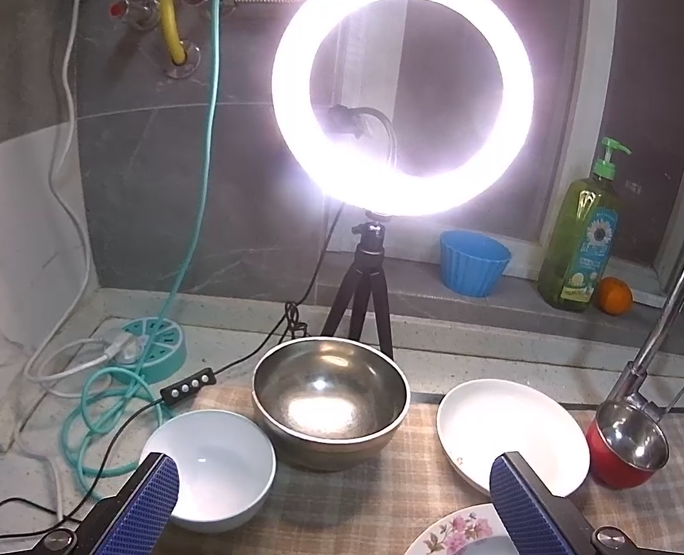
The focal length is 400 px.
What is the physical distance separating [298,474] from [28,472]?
31.2cm

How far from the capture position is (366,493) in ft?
1.042

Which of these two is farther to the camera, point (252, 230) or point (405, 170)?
point (252, 230)

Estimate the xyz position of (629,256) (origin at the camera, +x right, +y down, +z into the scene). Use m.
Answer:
(0.608, -0.072, 0.684)

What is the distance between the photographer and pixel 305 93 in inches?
12.94

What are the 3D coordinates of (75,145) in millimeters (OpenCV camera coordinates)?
(-372, -206, 452)

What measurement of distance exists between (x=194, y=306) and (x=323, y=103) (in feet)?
1.115

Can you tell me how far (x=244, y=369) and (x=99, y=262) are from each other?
0.300 m

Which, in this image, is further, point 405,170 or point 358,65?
point 358,65

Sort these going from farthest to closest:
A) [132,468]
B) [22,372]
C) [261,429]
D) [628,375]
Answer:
[628,375] > [22,372] > [132,468] > [261,429]

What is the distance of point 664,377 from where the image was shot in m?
0.576

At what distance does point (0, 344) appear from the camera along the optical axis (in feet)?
1.092

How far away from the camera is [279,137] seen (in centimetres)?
46.3

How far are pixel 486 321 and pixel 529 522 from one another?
51.9 cm

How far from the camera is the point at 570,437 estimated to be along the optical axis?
0.365 metres

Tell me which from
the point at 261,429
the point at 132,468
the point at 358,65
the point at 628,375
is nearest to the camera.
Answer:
the point at 261,429

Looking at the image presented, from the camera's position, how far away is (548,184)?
610 mm

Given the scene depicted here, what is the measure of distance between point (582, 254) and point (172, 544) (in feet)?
2.061

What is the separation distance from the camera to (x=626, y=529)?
0.898 feet

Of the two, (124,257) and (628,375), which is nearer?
(628,375)

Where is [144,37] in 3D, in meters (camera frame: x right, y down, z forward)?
(-0.244, -0.319, 0.394)

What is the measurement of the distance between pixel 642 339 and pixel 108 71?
944 millimetres

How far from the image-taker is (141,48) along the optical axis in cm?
40.1
